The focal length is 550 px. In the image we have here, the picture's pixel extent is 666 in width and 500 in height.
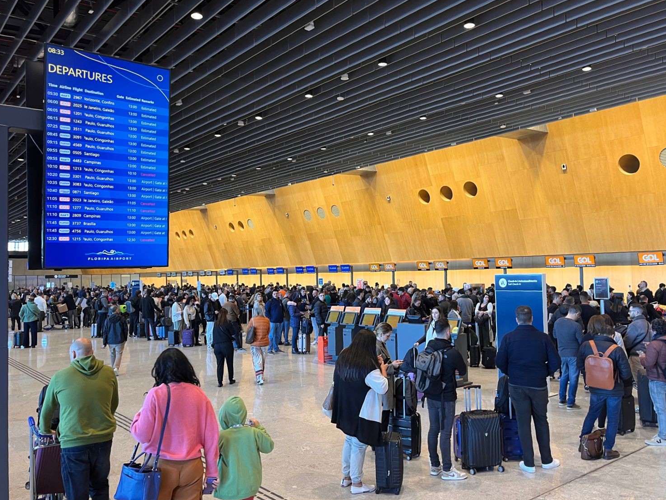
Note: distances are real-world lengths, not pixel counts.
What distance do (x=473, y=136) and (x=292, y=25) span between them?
10329 mm

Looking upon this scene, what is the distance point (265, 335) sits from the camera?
32.2 feet

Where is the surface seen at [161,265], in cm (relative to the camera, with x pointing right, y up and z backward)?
(-130, -12, -415)

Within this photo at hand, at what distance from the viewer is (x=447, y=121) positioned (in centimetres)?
1503

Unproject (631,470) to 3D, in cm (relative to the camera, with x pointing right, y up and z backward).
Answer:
(285, -210, -520)

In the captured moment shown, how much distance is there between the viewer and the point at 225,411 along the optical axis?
11.7ft

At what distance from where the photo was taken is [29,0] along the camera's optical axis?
8913 mm

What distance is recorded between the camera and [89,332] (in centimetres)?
2086

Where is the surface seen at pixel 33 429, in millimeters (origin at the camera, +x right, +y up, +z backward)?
(-2332, -1396, -4301)

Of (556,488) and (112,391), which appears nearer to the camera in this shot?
(112,391)

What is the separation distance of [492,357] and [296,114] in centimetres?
741

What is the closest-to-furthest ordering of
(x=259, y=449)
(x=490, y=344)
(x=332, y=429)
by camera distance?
(x=259, y=449) → (x=332, y=429) → (x=490, y=344)

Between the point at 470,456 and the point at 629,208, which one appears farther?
the point at 629,208

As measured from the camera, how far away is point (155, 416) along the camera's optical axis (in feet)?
10.4

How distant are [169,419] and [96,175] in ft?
5.47

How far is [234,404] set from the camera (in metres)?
3.55

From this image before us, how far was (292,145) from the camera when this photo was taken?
17461 mm

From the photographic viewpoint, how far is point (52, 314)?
918 inches

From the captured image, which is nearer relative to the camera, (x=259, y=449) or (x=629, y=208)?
(x=259, y=449)

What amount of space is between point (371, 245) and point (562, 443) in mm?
21336

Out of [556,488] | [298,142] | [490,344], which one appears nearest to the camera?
[556,488]

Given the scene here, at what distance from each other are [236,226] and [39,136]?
33.3m

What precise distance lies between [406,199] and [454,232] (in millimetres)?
2683
